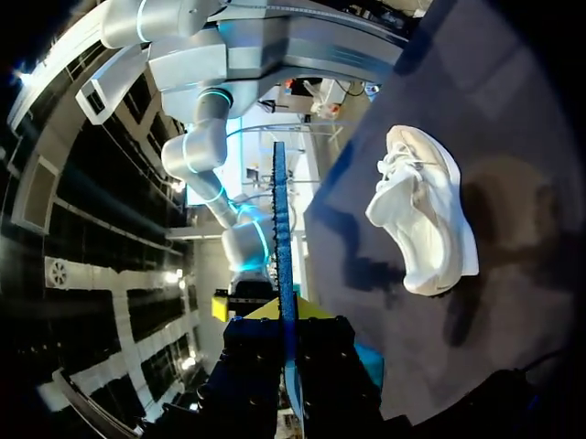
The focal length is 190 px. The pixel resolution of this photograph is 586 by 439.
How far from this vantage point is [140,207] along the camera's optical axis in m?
4.613

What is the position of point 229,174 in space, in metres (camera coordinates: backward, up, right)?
(-1.989, 0.544, -0.674)

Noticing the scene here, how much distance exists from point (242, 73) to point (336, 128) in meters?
2.046

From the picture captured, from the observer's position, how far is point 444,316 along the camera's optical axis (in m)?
0.228

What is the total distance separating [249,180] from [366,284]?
3696 millimetres

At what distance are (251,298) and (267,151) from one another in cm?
334.9

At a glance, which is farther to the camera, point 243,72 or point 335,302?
point 335,302

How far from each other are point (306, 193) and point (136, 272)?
532.6 centimetres

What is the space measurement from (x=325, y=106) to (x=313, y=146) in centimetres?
100.0

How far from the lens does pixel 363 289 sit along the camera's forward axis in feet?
1.698

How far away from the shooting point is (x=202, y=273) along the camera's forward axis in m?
6.706

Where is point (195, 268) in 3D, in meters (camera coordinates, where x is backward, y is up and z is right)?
(-6.675, -1.707, -3.681)

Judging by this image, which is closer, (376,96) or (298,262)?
(376,96)

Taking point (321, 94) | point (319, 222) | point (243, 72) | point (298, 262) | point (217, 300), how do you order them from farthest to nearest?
point (321, 94)
point (298, 262)
point (319, 222)
point (243, 72)
point (217, 300)

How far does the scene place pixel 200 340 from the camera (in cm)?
653.0

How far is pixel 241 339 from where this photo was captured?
70mm

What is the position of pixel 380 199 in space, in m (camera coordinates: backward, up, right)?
(-0.232, 0.031, 0.116)

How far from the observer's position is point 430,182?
0.689ft

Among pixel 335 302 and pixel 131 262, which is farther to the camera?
pixel 131 262

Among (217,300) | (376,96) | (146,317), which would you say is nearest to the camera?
(217,300)

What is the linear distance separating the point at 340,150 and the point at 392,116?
1986 millimetres

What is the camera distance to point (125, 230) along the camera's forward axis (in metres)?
3.997

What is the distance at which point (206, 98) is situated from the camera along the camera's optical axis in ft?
1.582
